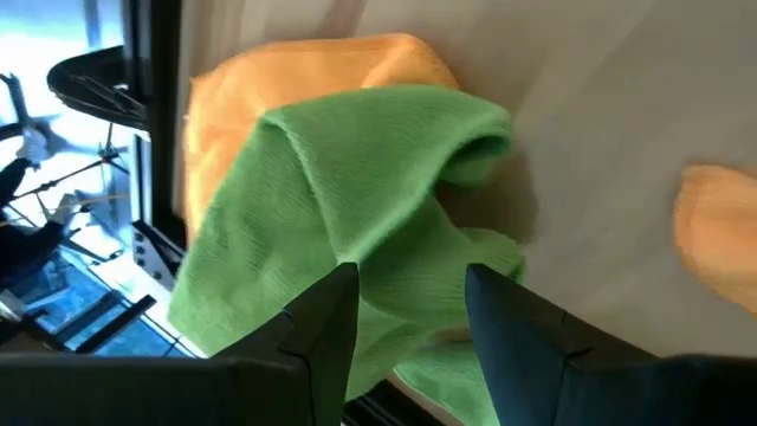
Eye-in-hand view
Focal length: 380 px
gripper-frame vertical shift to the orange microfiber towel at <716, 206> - Up 1.3 cm.
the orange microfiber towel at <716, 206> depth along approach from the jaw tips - 2.9 cm.
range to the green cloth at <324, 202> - 13.9 cm.
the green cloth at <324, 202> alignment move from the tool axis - Left 3.1 cm; up 1.3 cm.
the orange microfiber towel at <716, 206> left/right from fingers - Right 10.7 cm.
